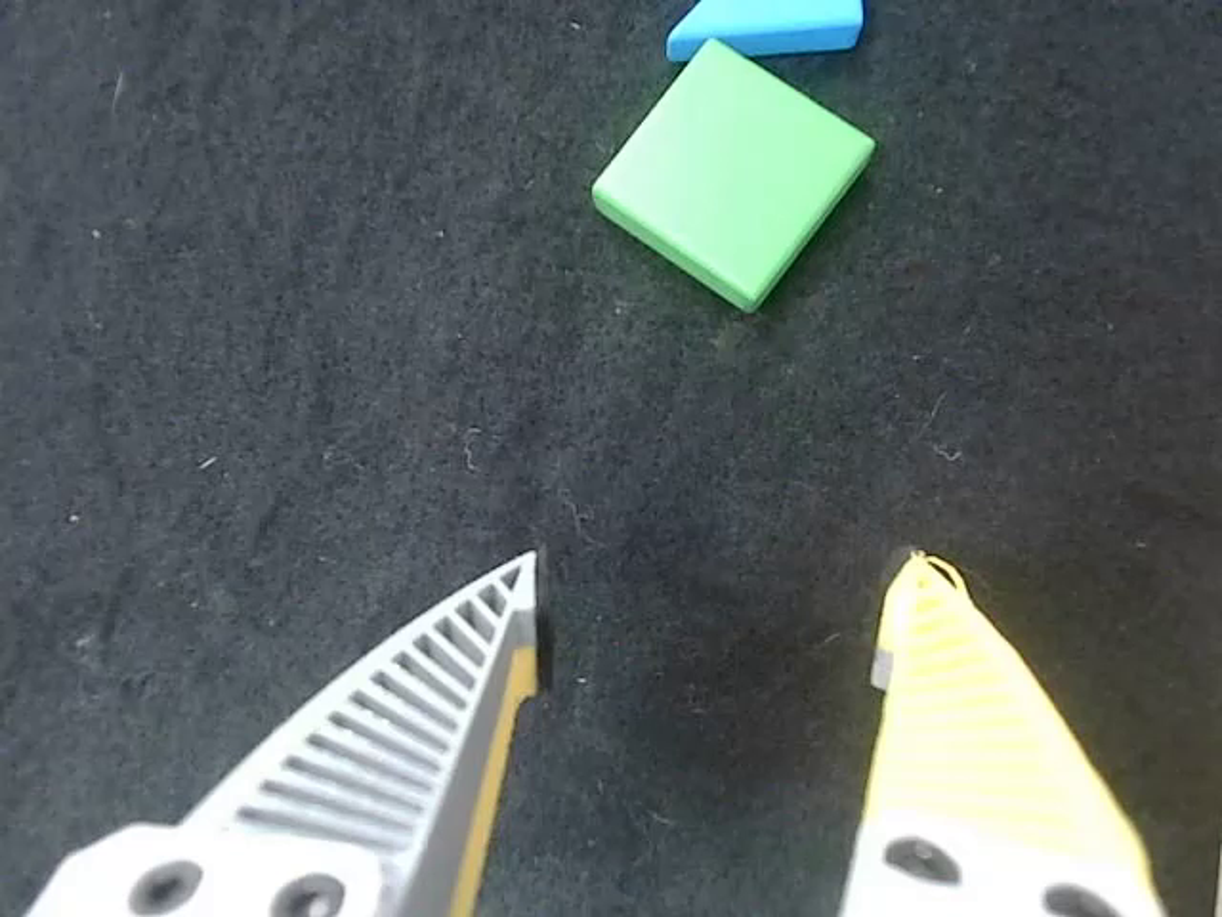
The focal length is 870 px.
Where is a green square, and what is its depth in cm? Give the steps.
Pixel: (736, 172)
Opposite edges: (667, 258), (793, 90)
Size in the image = √((793 − 667)² + (258 − 90)²) = 210 px
Actual size ≈ 3.6 cm
Depth = focal length × actual size / size in the image = 870 × 3.6 / 210 = 14.9 cm
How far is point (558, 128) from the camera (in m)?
0.164
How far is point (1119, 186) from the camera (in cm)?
15.0
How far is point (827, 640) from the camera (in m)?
0.144
